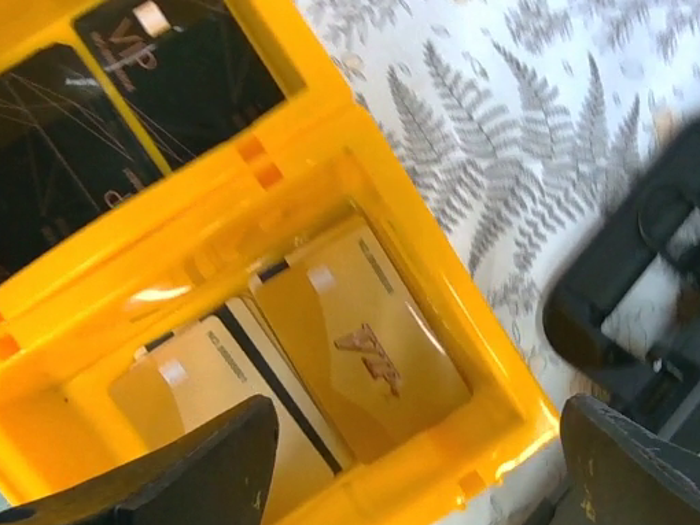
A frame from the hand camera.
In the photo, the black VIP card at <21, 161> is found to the left of the gripper.
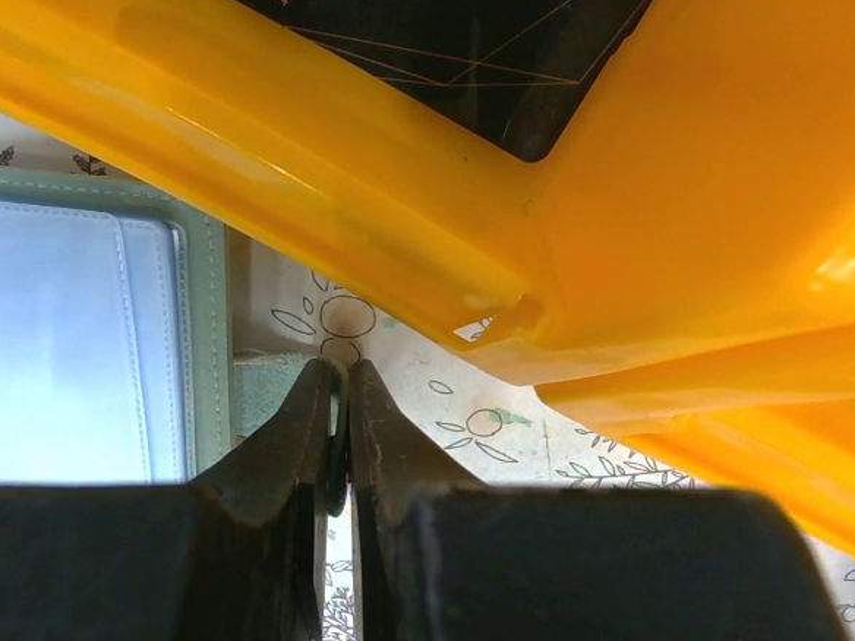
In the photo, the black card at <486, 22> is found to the right of the gripper.
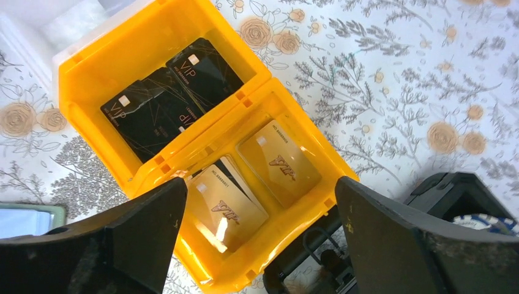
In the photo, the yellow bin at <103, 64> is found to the left of the gripper.
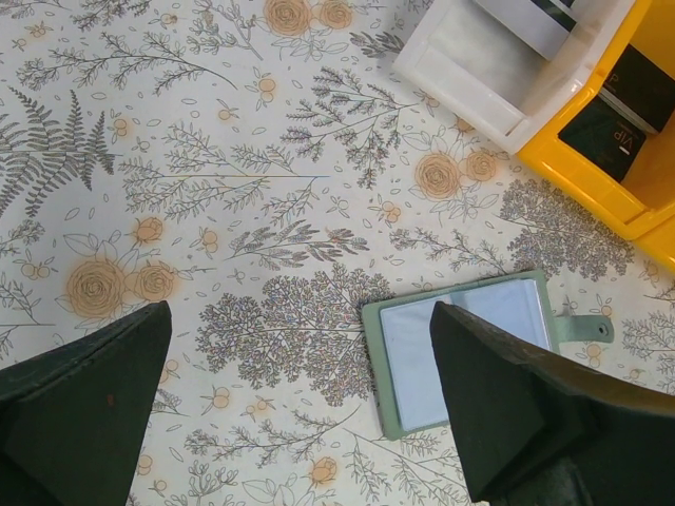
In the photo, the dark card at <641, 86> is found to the right of the gripper.
